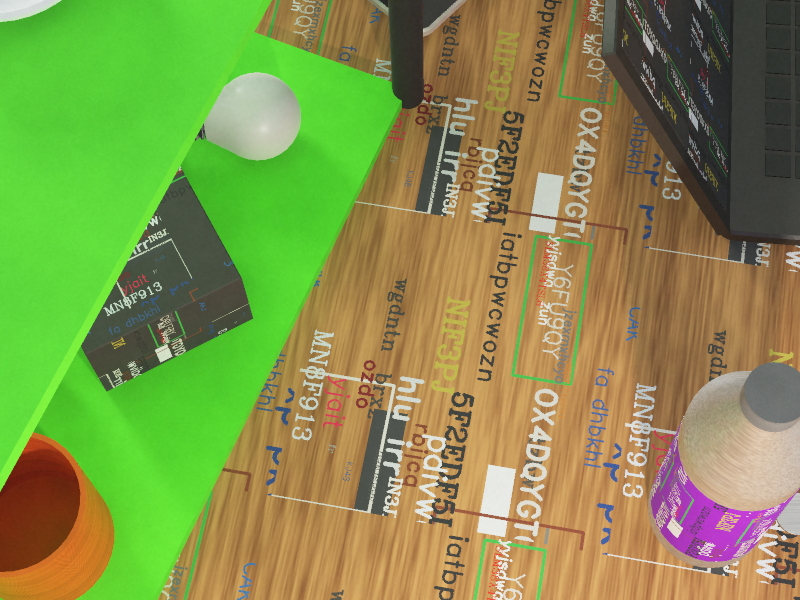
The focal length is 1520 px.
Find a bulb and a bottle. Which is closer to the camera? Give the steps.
Bulb: at (254, 117), depth: about 93.1 cm
Bottle: at (729, 466), depth: about 73.9 cm
Comparison: 73.9 < 93.1
Answer: bottle
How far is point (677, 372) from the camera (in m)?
0.923
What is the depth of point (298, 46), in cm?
102.1
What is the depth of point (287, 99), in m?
0.941
